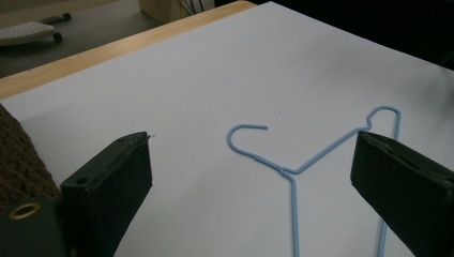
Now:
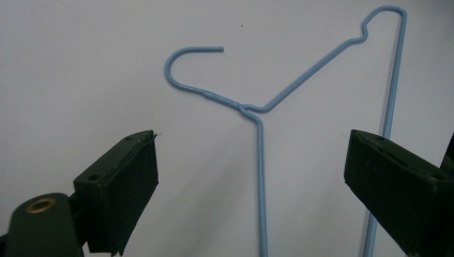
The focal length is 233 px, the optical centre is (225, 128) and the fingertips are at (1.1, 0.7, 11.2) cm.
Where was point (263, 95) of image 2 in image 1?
[296, 162]
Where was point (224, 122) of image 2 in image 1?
[267, 179]
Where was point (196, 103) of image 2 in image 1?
[248, 163]
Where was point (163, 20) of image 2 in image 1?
[225, 104]
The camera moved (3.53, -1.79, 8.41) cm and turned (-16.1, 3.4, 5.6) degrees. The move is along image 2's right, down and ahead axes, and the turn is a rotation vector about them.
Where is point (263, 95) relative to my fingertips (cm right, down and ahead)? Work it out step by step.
Same point in image 1: (296, 162)
Lens distortion: small
With the camera's turn undone = (296, 162) rotated by (16.1, -3.4, -5.6) degrees = (281, 90)
Shift in x = 281 - 263 = 18 px
Pixels from centre = 281 - 225 = 56 px
Depth = (focal length * move right - pixels from centre * move ahead) / shift = (233 * 3.53 - 56 * 8.41) / 18 = (822.49 - 470.96) / 18 = 351.53 / 18 = 19.5 cm
Right of the camera = (x - centre x) * depth / focal length = (263 - 225) * 19.5 / 233 = 3.2 cm
Down from the camera = (y - centre y) * depth / focal length = (95 - 128) * 19.5 / 233 = -2.8 cm
Offset = (right, down, depth) - fingertips = (3.2, -2.8, 19.5) - (1.1, 0.7, 11.2) = (2.1, -3.5, 8.3) cm
Would closing now pinch that exact spot? no
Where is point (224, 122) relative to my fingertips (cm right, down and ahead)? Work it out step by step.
Same point in image 1: (267, 179)
Lens distortion: small
With the camera's turn undone = (267, 179) rotated by (16.1, -3.4, -5.6) degrees = (254, 109)
Shift in x = 254 - 224 = 30 px
Pixels from centre = 254 - 225 = 29 px
Depth = (focal length * move right - pixels from centre * move ahead) / shift = (233 * 3.53 - 29 * 8.41) / 30 = (822.49 - 243.89) / 30 = 578.6 / 30 = 19.3 cm
Right of the camera = (x - centre x) * depth / focal length = (224 - 225) * 19.3 / 233 = -0.1 cm
Down from the camera = (y - centre y) * depth / focal length = (122 - 128) * 19.3 / 233 = -0.5 cm
Offset = (right, down, depth) - fingertips = (-0.1, -0.5, 19.3) - (1.1, 0.7, 11.2) = (-1.2, -1.2, 8.1) cm
Would closing now pinch that exact spot? no
